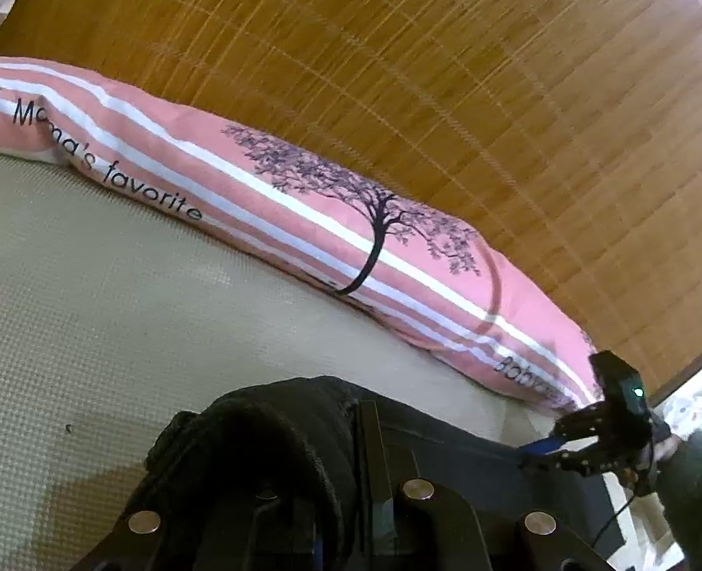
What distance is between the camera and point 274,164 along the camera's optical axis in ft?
0.882

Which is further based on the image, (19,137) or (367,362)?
(367,362)

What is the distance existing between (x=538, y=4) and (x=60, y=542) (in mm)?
557

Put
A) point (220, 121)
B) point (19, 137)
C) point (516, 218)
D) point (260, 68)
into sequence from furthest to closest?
1. point (516, 218)
2. point (260, 68)
3. point (220, 121)
4. point (19, 137)

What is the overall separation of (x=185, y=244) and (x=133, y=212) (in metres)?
0.044

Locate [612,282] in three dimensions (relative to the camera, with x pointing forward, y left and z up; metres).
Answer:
(0.597, -0.466, 0.012)

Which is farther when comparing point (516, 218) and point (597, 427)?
point (516, 218)

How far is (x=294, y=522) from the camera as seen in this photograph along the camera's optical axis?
70 millimetres

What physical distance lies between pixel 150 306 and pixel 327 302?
0.148m

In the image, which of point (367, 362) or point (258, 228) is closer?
point (258, 228)

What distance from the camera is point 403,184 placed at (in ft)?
1.542

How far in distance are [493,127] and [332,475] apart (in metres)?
0.440

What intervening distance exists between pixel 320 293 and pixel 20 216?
9.08 inches

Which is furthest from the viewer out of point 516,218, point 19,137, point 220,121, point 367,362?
point 516,218

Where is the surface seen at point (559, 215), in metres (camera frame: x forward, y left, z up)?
(0.506, -0.296, 0.102)

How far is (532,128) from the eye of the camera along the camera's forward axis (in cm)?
41.7

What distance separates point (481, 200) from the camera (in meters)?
0.489

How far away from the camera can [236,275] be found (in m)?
0.270

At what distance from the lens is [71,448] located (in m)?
0.134

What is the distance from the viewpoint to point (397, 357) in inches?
13.44

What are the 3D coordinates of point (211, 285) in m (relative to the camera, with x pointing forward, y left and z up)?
(0.249, 0.091, 0.001)

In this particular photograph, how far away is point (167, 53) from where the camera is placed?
324 mm

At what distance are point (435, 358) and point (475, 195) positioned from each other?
0.225 metres
